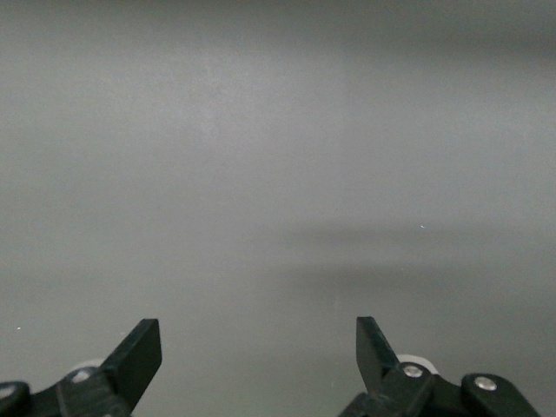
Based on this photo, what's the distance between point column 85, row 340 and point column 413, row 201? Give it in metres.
About 0.624 m.

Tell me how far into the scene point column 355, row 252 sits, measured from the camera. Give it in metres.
About 0.565 m.

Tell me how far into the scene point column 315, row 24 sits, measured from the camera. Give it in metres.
About 0.505 m.

